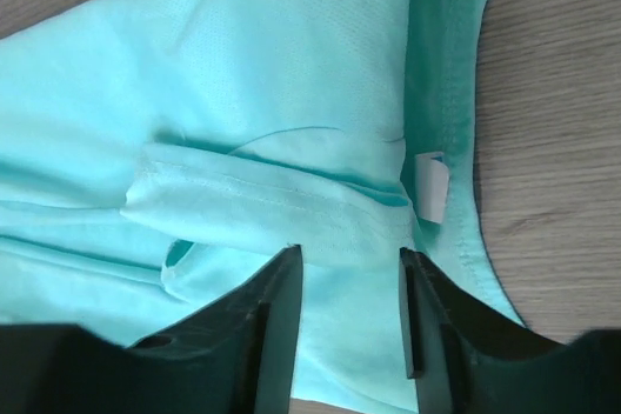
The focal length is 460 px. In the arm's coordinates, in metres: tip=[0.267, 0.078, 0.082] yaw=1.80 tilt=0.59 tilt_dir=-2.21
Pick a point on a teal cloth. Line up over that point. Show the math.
Teal cloth: at (238, 106)
Going straight down, the gripper lands at: (387, 221)
Gap right in the image ≈ -0.070 m
Gap up in the image ≈ 0.036 m
Image right, in the arm's axes = (cos(yaw), sin(yaw)) = (cos(1.80), sin(1.80)) = (-0.227, 0.974)
Image up, in the arm's axes = (-sin(yaw), cos(yaw)) = (-0.974, -0.227)
Move = gap right × image right + gap up × image up = -0.070 × (-0.227, 0.974) + 0.036 × (-0.974, -0.227) = (-0.019, -0.076) m
New position = tip + move = (0.267, 0.078) + (-0.019, -0.076) = (0.248, 0.002) m
Distance to move = √((-0.019)² + (-0.076)²) = 0.078 m
Lined up to begin with (within 0.02 m)? 0.078 ≥ 0.02, so no
